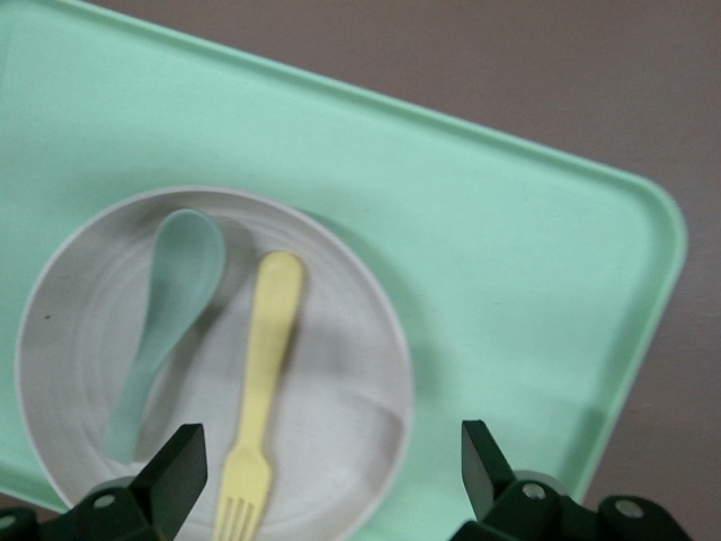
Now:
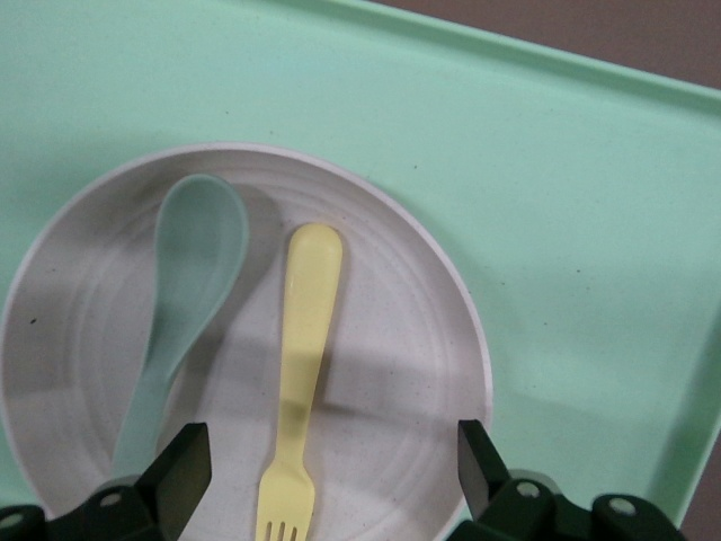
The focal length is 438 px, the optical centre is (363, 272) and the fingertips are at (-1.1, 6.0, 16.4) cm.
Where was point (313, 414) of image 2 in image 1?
[271, 406]
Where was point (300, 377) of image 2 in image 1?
[262, 374]
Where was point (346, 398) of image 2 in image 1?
[301, 392]
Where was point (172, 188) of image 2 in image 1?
[166, 219]
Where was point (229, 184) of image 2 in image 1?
[212, 218]
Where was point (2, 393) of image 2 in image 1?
[18, 376]
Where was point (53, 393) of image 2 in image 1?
[59, 378]
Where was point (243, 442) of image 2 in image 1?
[213, 428]
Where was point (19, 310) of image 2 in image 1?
[37, 308]
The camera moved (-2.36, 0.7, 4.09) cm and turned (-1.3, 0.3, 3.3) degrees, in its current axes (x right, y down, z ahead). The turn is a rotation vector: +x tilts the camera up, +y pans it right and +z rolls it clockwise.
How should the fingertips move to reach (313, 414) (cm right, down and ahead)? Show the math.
In image 1: (271, 406)
Lens distortion: small
Without the rotation = (271, 406) rotated by (1.3, -0.3, -3.3) degrees = (277, 400)
Parallax in x = 277 − 313 = -36 px
Pixels from centre = 277 − 363 = -86 px
Depth = (focal length × move right − pixels from centre × move ahead) ÷ parallax = (438 × (-2.36) − (-86) × 4.09) ÷ (-36) = (-1033.68 − (-351.74)) ÷ (-36) = -681.94 ÷ (-36) = 18.9 cm
Right of the camera = (x − centre x) × depth ÷ focal length = (313 − 363) × 18.9 ÷ 438 = -2.2 cm
Down from the camera = (y − centre y) × depth ÷ focal length = (414 − 272) × 18.9 ÷ 438 = 6.1 cm
From the fingertips = (right, down, depth) − fingertips = (-2.2, 6.1, 18.9) − (-1.1, 6.0, 16.4) = (-1.1, 0.1, 2.5) cm
Would closing now pinch that exact spot? no
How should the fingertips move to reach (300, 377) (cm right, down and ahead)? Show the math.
In image 1: (262, 374)
Lens distortion: small
Without the rotation = (262, 374) rotated by (1.3, -0.3, -3.3) degrees = (266, 369)
Parallax in x = 266 − 300 = -34 px
Pixels from centre = 266 − 363 = -97 px
Depth = (focal length × move right − pixels from centre × move ahead) ÷ parallax = (438 × (-2.36) − (-97) × 4.09) ÷ (-34) = (-1033.68 − (-396.73)) ÷ (-34) = -636.95 ÷ (-34) = 18.7 cm
Right of the camera = (x − centre x) × depth ÷ focal length = (300 − 363) × 18.7 ÷ 438 = -2.7 cm
Down from the camera = (y − centre y) × depth ÷ focal length = (377 − 272) × 18.7 ÷ 438 = 4.5 cm
From the fingertips = (right, down, depth) − fingertips = (-2.7, 4.5, 18.7) − (-1.1, 6.0, 16.4) = (-1.6, -1.5, 2.3) cm
Would closing now pinch that exact spot? no
